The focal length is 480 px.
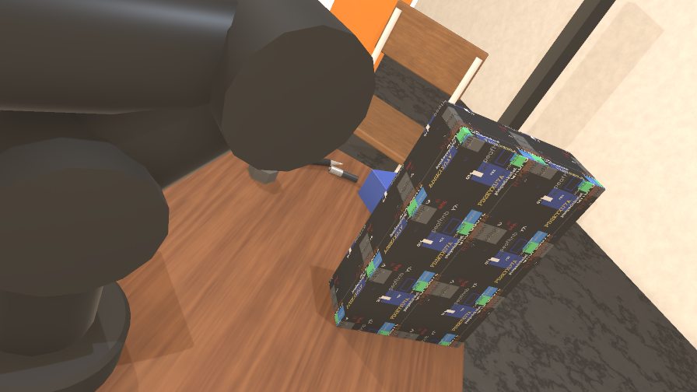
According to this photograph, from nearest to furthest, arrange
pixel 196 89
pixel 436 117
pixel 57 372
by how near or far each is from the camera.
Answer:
pixel 196 89, pixel 57 372, pixel 436 117

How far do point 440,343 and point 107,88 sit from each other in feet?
1.368

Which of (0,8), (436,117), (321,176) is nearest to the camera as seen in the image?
(0,8)

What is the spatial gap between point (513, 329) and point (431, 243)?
1.799m

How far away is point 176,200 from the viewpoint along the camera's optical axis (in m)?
0.498

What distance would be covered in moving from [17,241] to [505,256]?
14.55 inches

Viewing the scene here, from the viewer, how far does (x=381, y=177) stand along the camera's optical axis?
65.1 centimetres

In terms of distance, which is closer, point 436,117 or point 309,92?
point 309,92

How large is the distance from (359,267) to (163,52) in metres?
0.291

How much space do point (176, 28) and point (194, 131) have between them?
5.0 cm

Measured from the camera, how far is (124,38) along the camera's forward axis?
0.641ft

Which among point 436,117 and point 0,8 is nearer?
point 0,8

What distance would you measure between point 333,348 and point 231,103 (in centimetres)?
29.1

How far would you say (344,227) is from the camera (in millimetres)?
600

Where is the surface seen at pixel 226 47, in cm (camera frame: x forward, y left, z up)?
(21.7, 5.5, 6.8)

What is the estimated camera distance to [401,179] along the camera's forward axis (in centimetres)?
42.1

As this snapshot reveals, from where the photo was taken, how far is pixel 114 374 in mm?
332

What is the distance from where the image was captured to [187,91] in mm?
220

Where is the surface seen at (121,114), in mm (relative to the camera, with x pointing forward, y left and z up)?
(224, 106, 38)

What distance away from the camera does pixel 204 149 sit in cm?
24.4

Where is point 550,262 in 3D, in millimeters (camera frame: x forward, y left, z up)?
(2684, -1137, -375)

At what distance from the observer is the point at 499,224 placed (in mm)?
410
